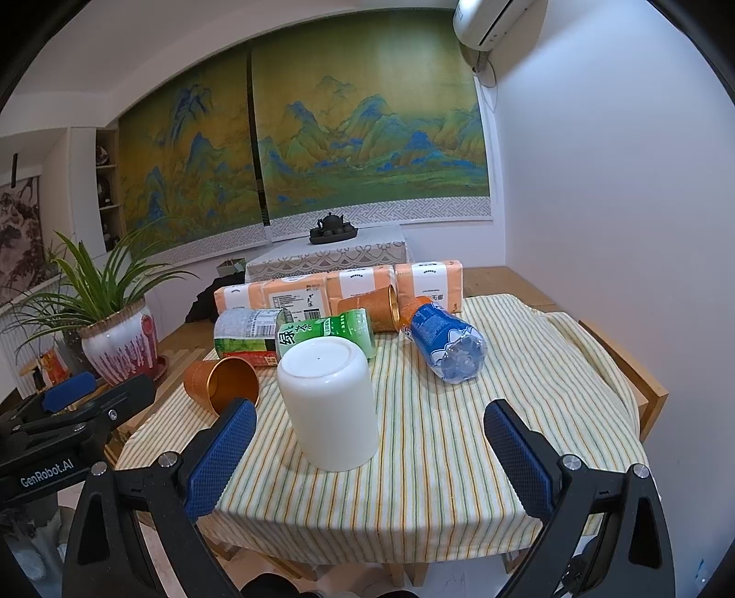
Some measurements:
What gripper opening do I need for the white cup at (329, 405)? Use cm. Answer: 6.8 cm.
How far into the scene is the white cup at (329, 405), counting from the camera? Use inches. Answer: 7.5 in.
